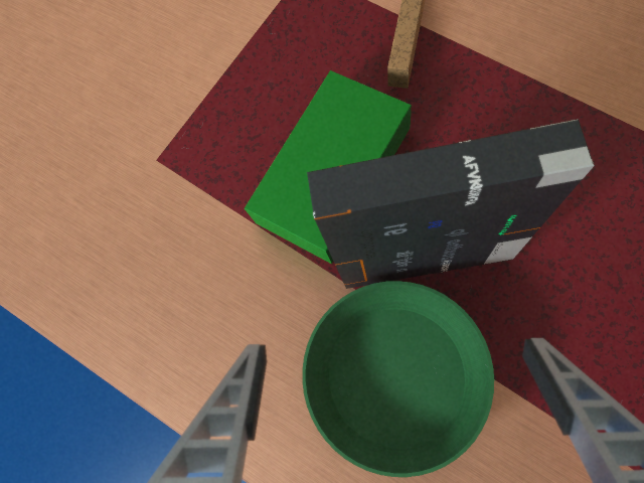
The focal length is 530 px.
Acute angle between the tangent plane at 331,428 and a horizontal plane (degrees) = 70
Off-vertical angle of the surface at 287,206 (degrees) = 90
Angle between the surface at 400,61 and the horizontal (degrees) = 0
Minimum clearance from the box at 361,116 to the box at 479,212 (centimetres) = 0.6
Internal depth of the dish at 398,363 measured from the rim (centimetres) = 3.8
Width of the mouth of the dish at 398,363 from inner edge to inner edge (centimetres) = 13.9
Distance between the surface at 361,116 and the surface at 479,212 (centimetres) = 18.7
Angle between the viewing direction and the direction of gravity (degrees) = 18
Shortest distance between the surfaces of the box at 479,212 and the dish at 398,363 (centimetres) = 0.9
